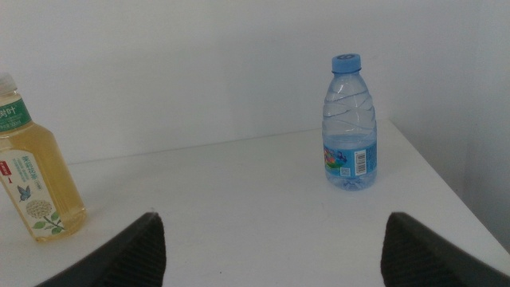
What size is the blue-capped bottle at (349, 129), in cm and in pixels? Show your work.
Real size ≈ 16.4 cm
Edge pixels: (349, 53), (349, 190)
Apparent size = 190 - 53 = 137 px
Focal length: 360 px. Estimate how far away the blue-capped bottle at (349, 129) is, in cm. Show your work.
Depth = focal length · real size / apparent size = 360 · 16.4 / 137 = 43.1 cm
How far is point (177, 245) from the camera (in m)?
0.406
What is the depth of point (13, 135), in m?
0.402
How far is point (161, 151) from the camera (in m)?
0.662
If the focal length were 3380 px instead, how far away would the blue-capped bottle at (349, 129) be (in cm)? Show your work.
Depth = focal length · real size / apparent size = 3380 · 16.4 / 137 = 404.6 cm
